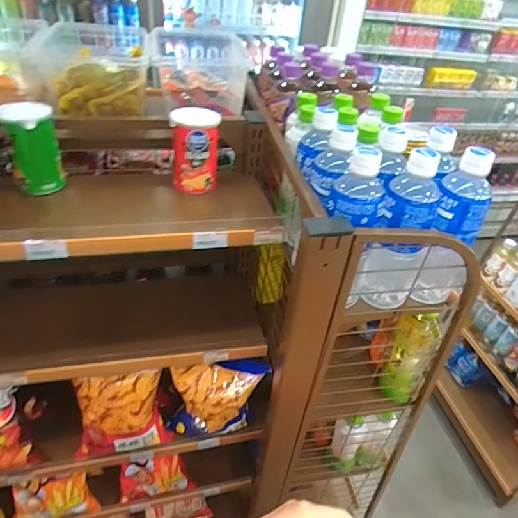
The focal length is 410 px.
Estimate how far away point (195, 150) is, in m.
0.629
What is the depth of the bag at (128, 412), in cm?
70.6
